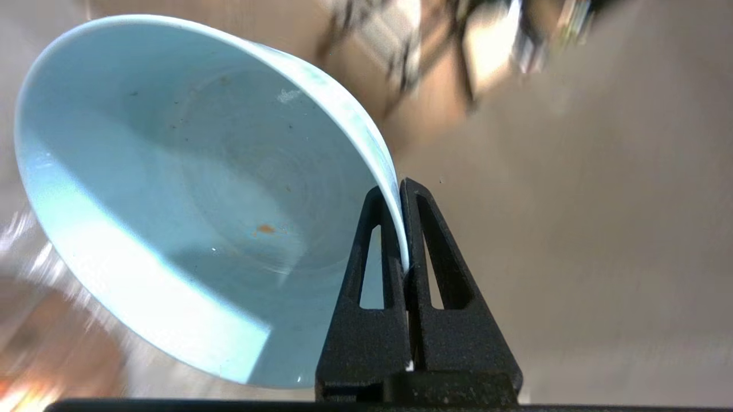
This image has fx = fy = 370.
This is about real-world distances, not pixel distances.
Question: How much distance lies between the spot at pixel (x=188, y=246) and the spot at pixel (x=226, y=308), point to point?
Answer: I get 1.4 inches.

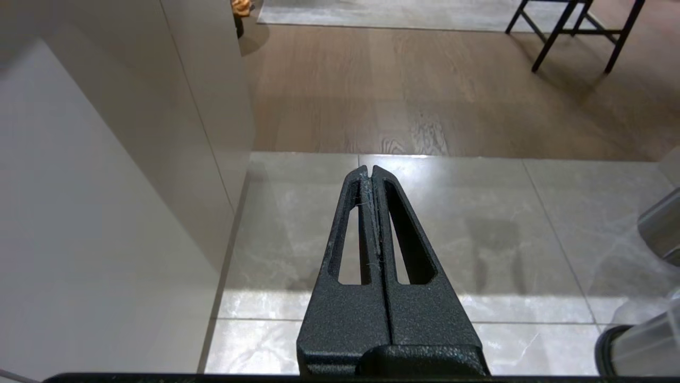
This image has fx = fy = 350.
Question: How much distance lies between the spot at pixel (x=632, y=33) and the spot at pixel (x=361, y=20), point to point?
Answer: I get 63.5 inches.

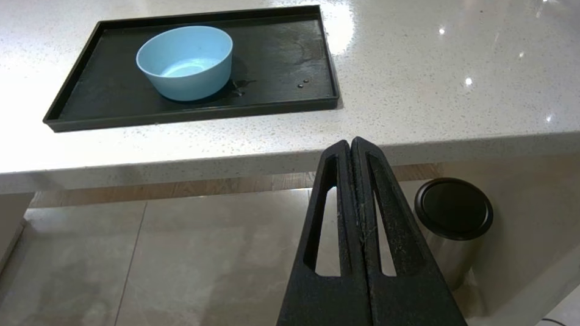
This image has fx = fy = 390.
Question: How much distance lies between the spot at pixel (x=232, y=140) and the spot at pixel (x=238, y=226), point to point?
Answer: I get 38.2 inches.

